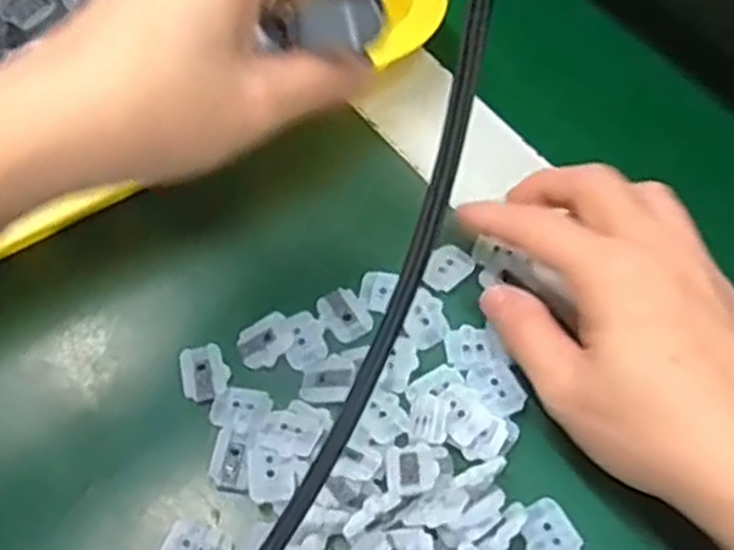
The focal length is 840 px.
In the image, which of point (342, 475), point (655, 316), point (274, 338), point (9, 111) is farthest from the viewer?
point (274, 338)

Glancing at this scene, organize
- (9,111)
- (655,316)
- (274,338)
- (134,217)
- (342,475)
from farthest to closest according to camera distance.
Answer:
(134,217), (274,338), (342,475), (655,316), (9,111)

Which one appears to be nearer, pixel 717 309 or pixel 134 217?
pixel 717 309

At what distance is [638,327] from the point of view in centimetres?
25.3

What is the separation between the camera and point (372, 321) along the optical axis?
32.3 cm

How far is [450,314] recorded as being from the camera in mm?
322

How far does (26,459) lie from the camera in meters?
0.322

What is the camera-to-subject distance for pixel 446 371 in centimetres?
31.0

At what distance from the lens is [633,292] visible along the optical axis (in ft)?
0.844

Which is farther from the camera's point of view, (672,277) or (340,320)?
(340,320)

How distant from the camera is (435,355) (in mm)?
318

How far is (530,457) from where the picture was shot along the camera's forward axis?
298 millimetres

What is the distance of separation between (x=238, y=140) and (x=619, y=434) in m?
0.143

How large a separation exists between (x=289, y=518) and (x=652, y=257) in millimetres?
137

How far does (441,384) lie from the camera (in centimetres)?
30.6

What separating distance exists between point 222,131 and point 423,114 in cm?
16.5

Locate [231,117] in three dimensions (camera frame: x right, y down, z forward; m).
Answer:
(-0.039, -0.045, 0.240)

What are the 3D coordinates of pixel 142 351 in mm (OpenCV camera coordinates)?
(-95, 32, 352)

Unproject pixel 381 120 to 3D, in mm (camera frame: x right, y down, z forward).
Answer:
(6, -70, 383)

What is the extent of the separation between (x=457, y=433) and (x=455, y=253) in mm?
81

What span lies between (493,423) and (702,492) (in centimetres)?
7.6

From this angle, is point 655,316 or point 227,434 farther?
point 227,434
